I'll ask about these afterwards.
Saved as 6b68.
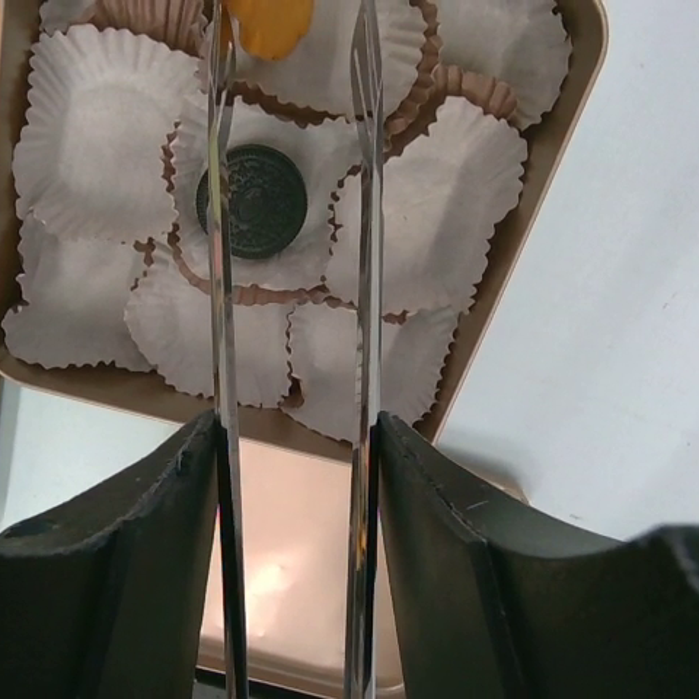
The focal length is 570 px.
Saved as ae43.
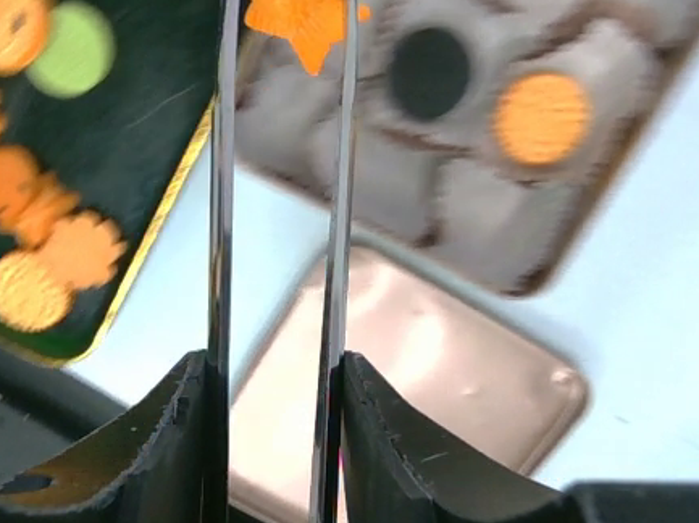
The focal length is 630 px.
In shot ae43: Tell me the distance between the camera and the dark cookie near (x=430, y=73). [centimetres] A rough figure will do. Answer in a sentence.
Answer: The dark cookie near (x=430, y=73) is at a depth of 33 cm.
